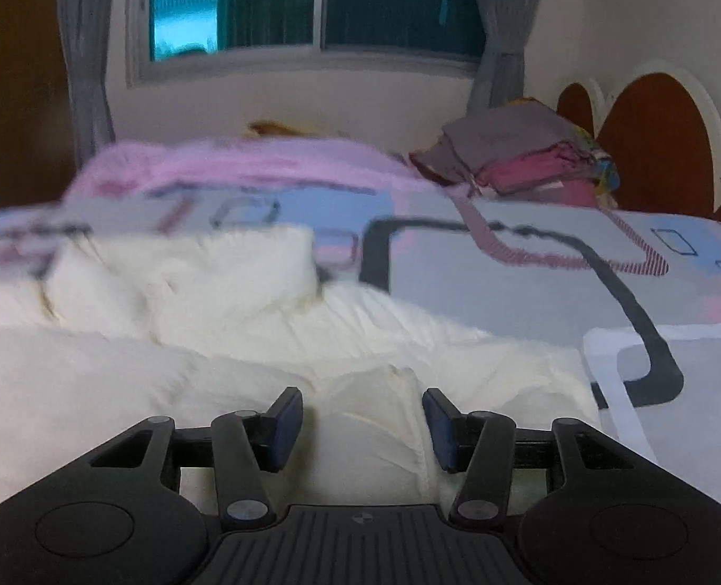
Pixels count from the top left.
**Question:** How far does the camera sit from the spot at pixel <207, 249>?
A) 403 mm
B) 270 mm
**Answer:** B) 270 mm

**Question:** How far does the camera sit from the spot at pixel <549, 233>?
A) 833 mm
B) 1719 mm
C) 195 mm
D) 403 mm
**Answer:** D) 403 mm

**Question:** How far does the camera sit from the spot at pixel <538, 175>?
A) 1093 mm
B) 643 mm
**Answer:** A) 1093 mm

**Question:** How far does the camera sit from the spot at pixel <574, 132>?
A) 160 mm
B) 308 mm
C) 1141 mm
D) 592 mm
**Answer:** C) 1141 mm

**Question:** How far does the camera sit from the spot at pixel <180, 109>?
A) 1526 mm
B) 2778 mm
**Answer:** A) 1526 mm

**Question:** How far does the camera sit from the spot at pixel <378, 43>?
A) 3025 mm
B) 1512 mm
**Answer:** B) 1512 mm

**Question:** Now find how far the spot at pixel <538, 175> is from the spot at pixel <151, 89>.
A) 1662 mm
B) 990 mm
**Answer:** A) 1662 mm

